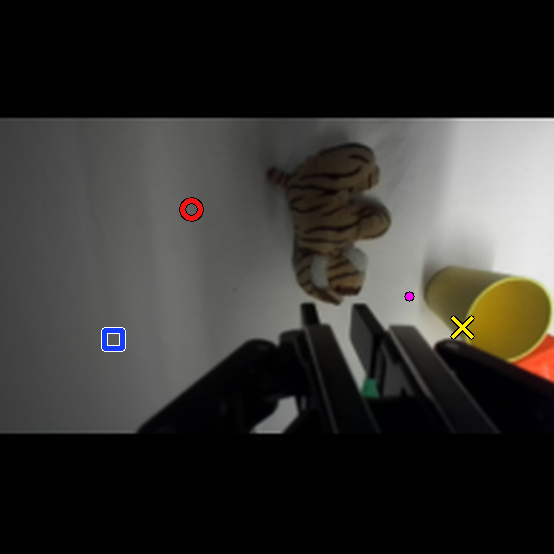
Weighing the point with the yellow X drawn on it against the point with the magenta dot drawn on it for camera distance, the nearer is the point with the yellow X drawn on it.
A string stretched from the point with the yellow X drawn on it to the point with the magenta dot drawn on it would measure 74 mm.
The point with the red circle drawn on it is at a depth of 297 mm.
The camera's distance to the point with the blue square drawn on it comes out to 319 mm.
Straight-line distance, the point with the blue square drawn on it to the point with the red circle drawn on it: 161 mm.
